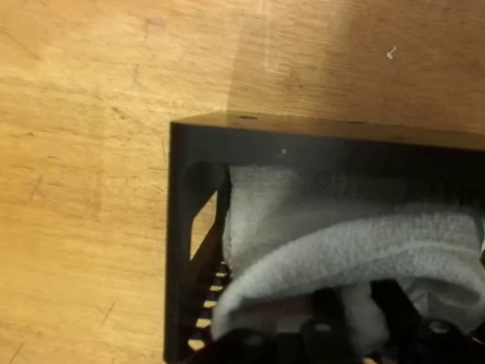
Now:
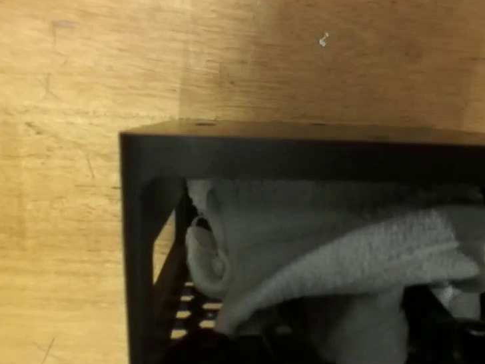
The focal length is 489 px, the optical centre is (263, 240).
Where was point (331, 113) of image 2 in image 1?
[390, 122]
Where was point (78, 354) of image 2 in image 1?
[133, 320]
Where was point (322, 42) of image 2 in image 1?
[390, 55]
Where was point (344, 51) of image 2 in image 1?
[409, 65]
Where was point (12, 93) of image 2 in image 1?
[104, 79]
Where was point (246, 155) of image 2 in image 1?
moved
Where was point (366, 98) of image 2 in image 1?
[425, 111]
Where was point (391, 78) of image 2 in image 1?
[452, 94]
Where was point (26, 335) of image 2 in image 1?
[91, 297]
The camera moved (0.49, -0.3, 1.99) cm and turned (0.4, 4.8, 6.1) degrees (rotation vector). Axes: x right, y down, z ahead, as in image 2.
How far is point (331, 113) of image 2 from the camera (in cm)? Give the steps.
Match in image 1: (390, 122)
Lens distortion: small
With the camera's turn undone = (390, 122) rotated by (-0.4, -4.8, -6.1) degrees = (334, 117)
Parallax in y = 117 - 113 = 4 px, too small to triangulate
Depth by eye ~ 24.6 cm
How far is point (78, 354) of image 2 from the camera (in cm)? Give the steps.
Match in image 1: (133, 320)
Lens distortion: small
With the camera's turn undone = (133, 320) rotated by (-0.4, -4.8, -6.1) degrees = (98, 342)
Parallax in x = 98 - 78 = 20 px
Pixels from centre = 98 - 263 = -165 px
Depth = (focal length * move right - pixels from centre * move ahead) / parallax = (489 * 0.49 - (-165) * 1.99) / 20 = (239.61 - (-328.35)) / 20 = 567.96 / 20 = 28.4 cm
